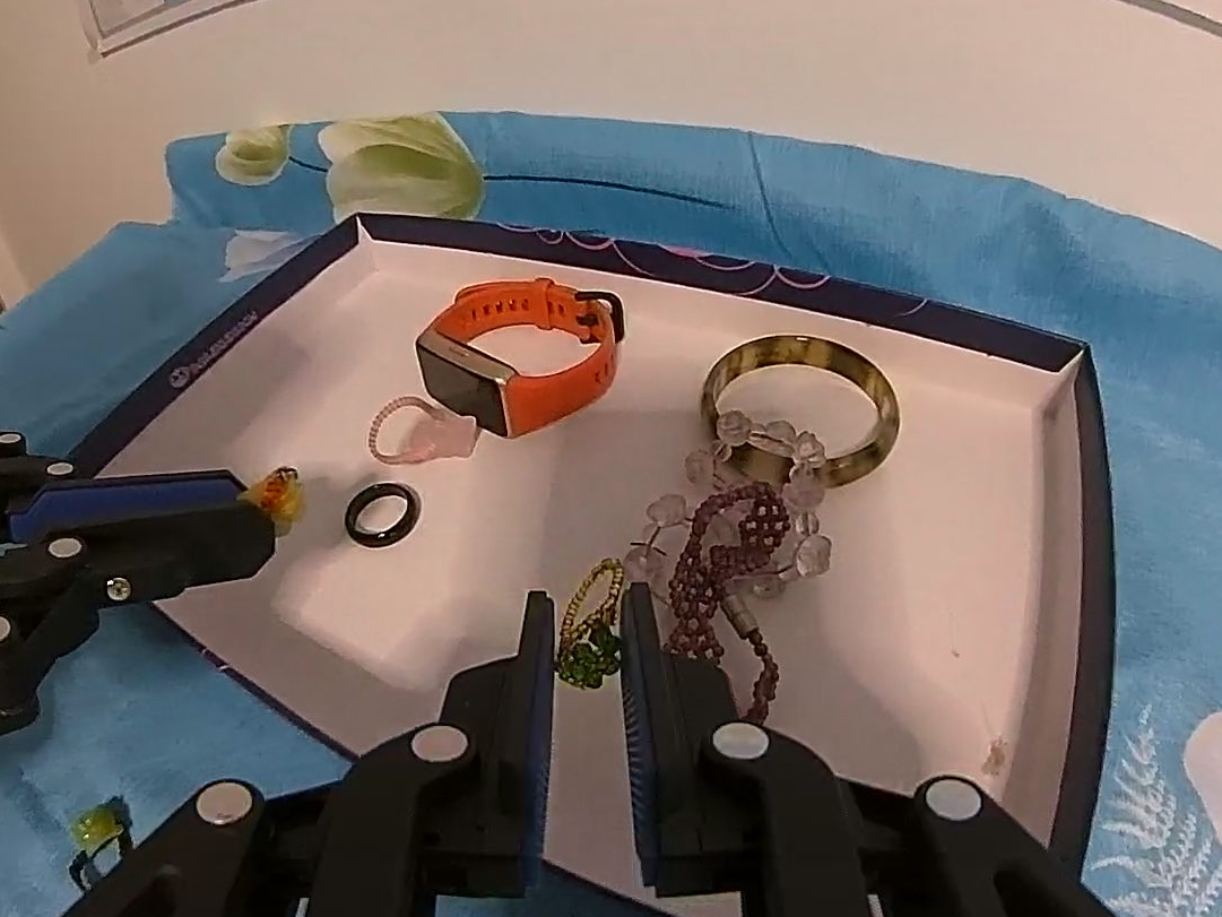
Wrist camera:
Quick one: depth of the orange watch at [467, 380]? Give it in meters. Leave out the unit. 0.211
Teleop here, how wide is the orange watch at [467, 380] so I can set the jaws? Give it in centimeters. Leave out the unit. 6.3
